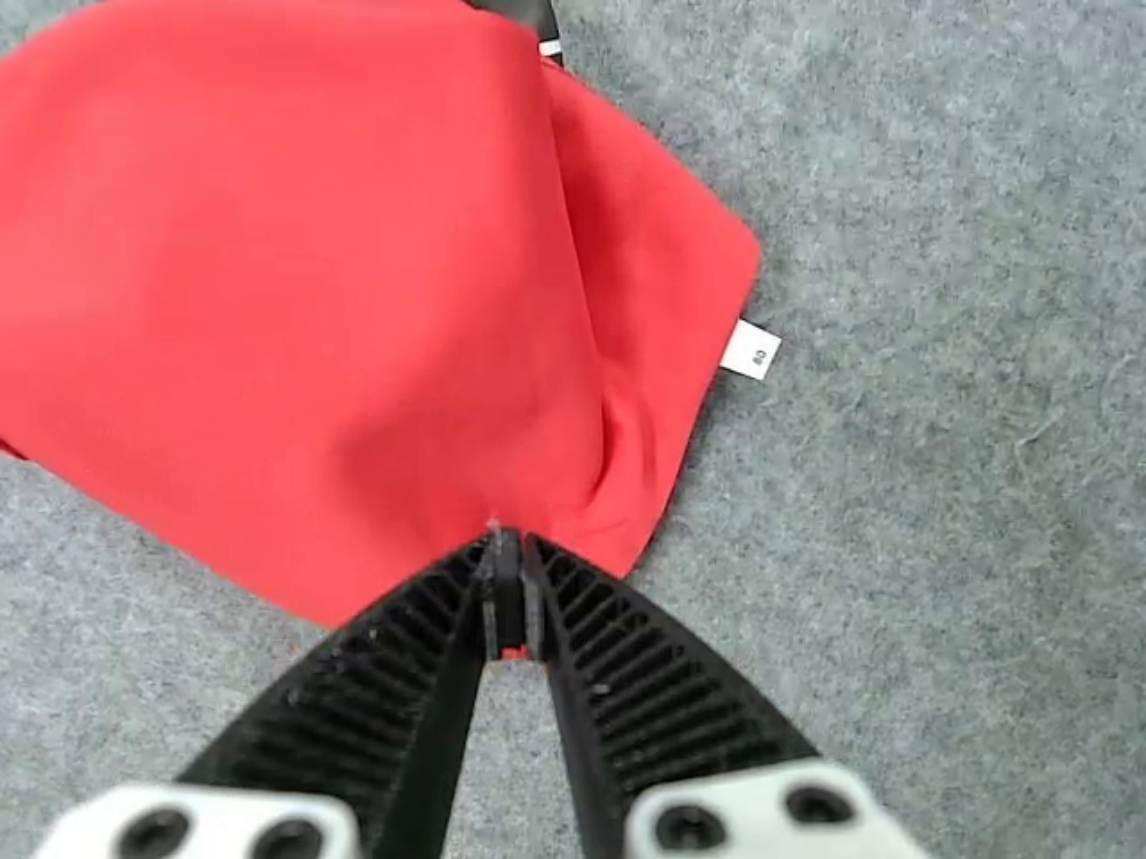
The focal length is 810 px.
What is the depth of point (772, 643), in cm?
27.9
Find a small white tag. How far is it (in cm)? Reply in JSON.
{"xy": [749, 353], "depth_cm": 24.8}
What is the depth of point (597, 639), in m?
0.104
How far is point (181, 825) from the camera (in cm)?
7.2
